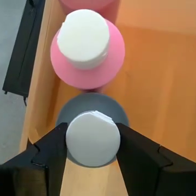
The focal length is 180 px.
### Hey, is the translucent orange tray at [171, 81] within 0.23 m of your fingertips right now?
yes

